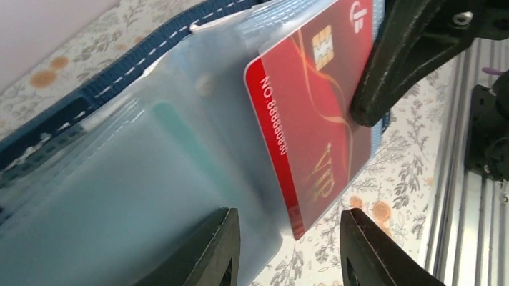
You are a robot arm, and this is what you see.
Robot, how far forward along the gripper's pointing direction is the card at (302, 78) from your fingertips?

0.9 cm or so.

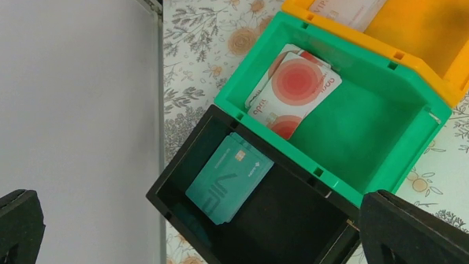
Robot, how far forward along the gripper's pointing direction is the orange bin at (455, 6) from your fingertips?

28.1 cm or so.

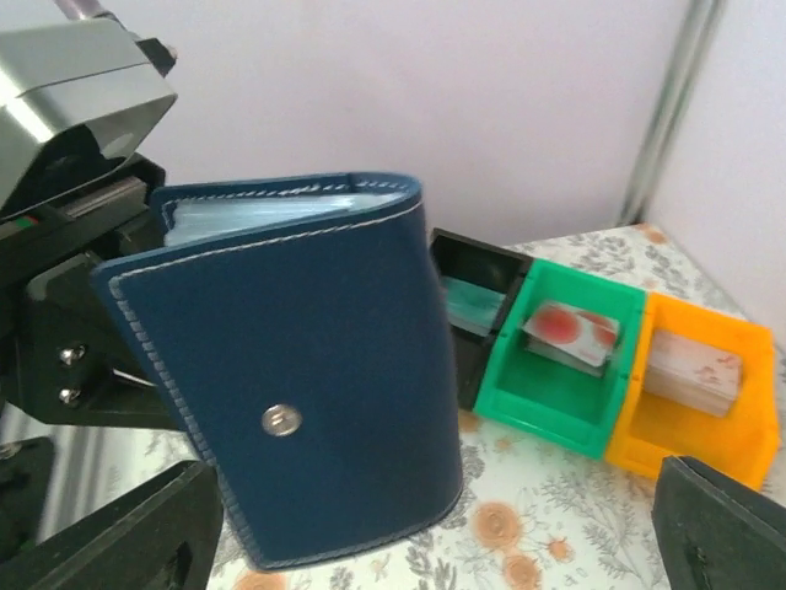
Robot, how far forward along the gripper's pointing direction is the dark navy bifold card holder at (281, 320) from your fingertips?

2.9 cm or so.

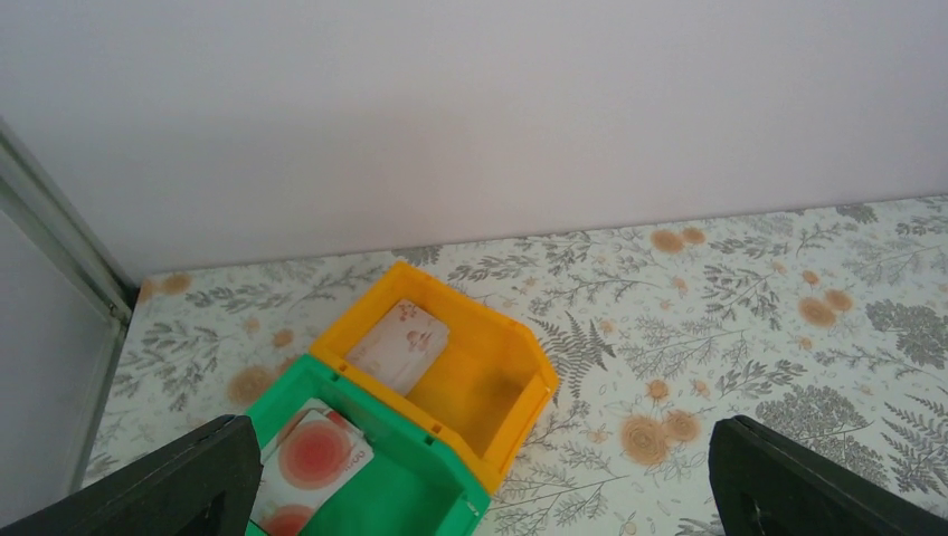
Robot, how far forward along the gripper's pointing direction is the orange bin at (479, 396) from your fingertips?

28.7 cm or so.

